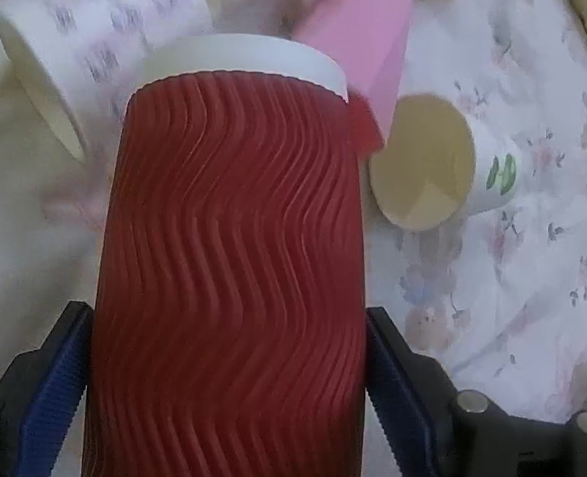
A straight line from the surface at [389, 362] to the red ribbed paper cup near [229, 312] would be 3.7 cm long.
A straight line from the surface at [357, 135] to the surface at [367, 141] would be 0.5 cm long.
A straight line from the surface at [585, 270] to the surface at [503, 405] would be 15.8 cm long.
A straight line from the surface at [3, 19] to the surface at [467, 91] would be 29.1 cm long.
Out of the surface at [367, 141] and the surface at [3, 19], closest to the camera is the surface at [3, 19].
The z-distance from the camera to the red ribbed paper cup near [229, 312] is 7.9 cm.
